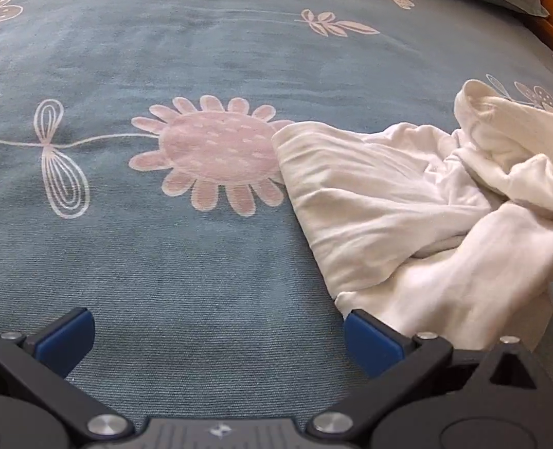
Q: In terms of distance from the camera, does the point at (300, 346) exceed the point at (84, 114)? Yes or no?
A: no
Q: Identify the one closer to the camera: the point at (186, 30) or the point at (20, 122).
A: It's the point at (20, 122).
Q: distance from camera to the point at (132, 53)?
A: Roughly 14.3 in.
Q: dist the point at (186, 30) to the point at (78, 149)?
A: About 9.0 in.
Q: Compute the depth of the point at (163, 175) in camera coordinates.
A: 10.7 in, roughly.
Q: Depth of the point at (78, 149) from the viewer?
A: The depth is 10.7 in.
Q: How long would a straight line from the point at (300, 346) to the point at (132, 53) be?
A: About 13.3 in apart.
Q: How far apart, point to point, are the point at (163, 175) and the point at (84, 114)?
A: 4.1 in
